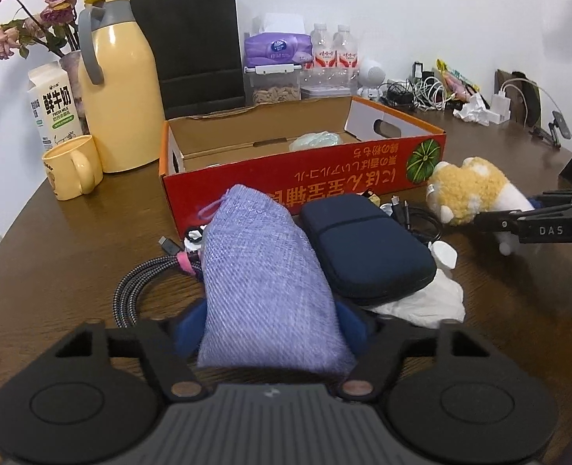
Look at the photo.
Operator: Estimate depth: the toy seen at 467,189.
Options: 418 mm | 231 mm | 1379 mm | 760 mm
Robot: 231 mm
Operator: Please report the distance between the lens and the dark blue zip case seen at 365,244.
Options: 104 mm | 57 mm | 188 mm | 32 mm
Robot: 188 mm
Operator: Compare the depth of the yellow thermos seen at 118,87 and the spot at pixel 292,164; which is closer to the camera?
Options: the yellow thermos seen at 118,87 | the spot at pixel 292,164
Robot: the spot at pixel 292,164
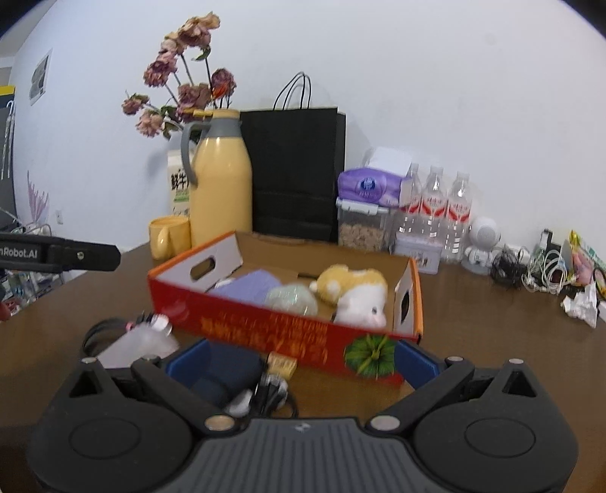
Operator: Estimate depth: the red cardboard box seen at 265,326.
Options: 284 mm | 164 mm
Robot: 284 mm
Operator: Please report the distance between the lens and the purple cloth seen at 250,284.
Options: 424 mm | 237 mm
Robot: 424 mm
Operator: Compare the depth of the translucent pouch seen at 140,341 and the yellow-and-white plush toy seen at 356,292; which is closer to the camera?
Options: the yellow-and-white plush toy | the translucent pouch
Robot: the translucent pouch
